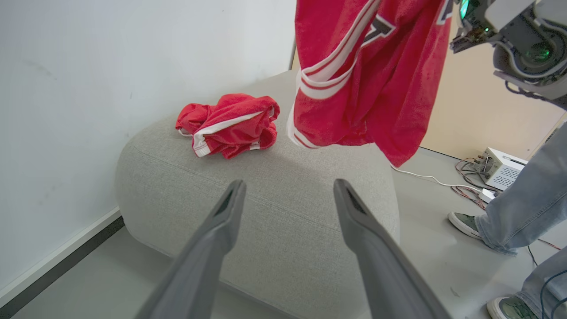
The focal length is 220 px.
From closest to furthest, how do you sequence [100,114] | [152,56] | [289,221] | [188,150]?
[289,221] < [188,150] < [100,114] < [152,56]

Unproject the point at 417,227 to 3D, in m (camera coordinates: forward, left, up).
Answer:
(0.840, -0.532, -0.231)

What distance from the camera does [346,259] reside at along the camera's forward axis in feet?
1.070

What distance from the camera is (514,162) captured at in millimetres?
1150

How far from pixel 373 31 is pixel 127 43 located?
510 mm

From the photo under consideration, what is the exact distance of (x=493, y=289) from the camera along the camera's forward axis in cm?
65.5

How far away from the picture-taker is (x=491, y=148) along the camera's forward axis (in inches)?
50.32

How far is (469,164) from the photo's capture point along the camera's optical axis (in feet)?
4.542

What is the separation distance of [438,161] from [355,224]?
161.0 centimetres

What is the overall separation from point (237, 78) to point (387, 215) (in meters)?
0.803

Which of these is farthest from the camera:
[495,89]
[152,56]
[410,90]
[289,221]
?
[495,89]

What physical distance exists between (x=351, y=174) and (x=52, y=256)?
2.116ft

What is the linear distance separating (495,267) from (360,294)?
0.761 m

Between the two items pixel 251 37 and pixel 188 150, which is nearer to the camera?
pixel 188 150

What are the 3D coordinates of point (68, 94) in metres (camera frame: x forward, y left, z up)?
(0.377, 0.394, 0.137)

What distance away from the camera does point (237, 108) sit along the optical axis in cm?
34.6

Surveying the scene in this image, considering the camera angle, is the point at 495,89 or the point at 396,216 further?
the point at 495,89

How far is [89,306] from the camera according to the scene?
43.0 centimetres

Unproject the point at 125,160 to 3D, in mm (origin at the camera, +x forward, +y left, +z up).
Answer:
(394, 293, 16)

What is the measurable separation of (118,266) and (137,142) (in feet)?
1.105

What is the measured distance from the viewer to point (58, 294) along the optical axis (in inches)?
17.04

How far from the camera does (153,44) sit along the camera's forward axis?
0.504 metres

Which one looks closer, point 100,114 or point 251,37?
point 100,114
